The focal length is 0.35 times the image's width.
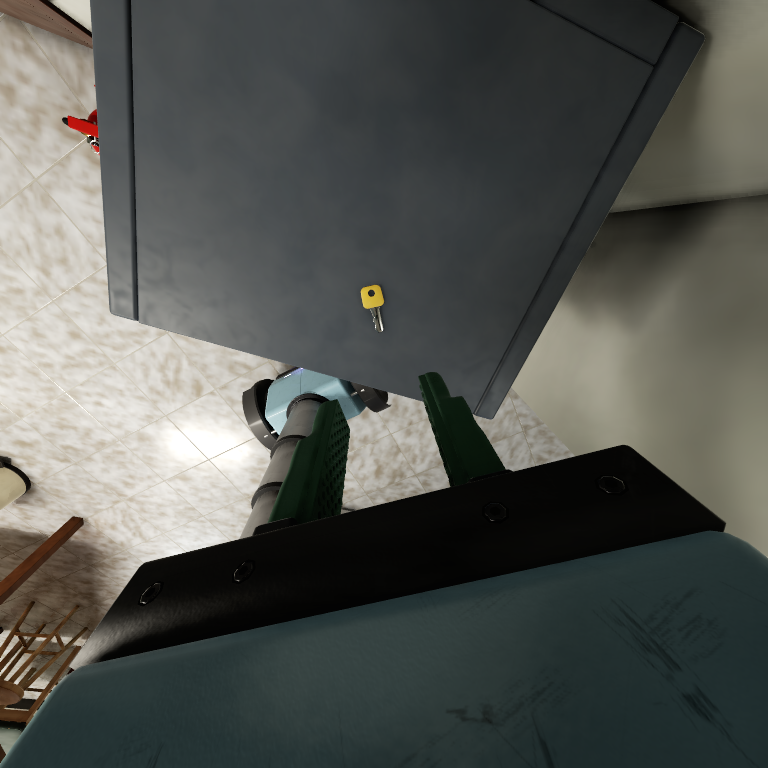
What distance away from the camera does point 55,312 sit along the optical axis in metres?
1.332

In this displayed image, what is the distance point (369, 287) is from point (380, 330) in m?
0.047

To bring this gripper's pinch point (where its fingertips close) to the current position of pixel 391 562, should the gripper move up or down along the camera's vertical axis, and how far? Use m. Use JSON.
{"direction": "down", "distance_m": 0.021}

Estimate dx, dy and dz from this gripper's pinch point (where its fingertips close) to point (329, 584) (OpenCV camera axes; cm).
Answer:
(-0.9, 2.5, -10.0)

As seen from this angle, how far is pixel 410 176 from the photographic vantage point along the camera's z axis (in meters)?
0.273

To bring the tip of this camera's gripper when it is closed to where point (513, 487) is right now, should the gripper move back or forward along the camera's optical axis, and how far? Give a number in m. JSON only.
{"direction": "back", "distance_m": 0.094}

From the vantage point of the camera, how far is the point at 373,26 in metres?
0.231

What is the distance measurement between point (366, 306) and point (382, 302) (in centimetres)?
1.8

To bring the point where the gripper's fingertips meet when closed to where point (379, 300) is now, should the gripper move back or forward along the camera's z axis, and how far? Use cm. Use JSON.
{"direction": "forward", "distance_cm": 16.5}

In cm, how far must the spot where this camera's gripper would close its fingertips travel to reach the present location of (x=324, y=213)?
22.3

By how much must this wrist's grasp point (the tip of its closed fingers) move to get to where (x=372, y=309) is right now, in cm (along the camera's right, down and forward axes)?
(-1.2, -9.0, 16.9)

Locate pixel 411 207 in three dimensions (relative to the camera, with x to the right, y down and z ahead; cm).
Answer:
(2.6, -16.7, 28.4)

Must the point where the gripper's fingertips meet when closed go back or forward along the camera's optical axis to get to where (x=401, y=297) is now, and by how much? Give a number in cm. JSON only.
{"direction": "forward", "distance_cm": 16.7}

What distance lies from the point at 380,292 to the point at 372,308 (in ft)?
0.061

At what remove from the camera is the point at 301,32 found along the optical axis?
0.231 metres

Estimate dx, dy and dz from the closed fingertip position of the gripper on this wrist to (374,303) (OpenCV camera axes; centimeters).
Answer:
(-1.0, -9.6, 16.7)

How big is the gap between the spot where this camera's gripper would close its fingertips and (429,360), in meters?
0.209

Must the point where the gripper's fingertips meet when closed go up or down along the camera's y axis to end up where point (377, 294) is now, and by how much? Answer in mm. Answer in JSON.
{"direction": "up", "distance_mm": 104}

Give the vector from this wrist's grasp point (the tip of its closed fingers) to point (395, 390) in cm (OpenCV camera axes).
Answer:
(1.5, -0.2, 21.5)

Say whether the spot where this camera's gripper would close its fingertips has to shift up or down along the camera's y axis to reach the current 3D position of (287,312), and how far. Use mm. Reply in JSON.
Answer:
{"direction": "up", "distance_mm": 87}
